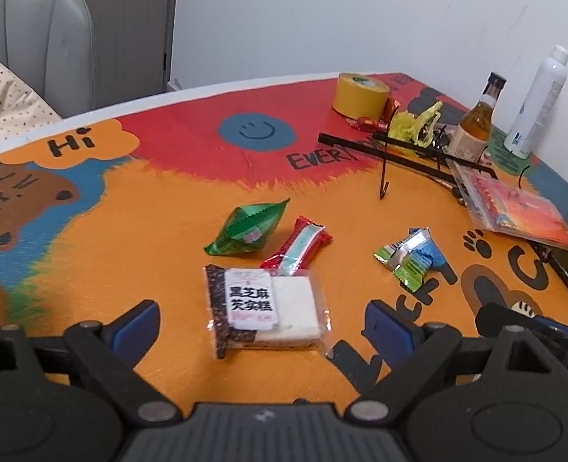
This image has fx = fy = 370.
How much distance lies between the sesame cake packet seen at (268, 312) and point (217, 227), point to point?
about 0.109 m
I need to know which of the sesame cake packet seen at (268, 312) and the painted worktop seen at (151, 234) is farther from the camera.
the painted worktop
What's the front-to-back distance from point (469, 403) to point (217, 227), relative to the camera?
about 0.244 m
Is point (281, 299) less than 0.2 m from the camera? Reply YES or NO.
NO
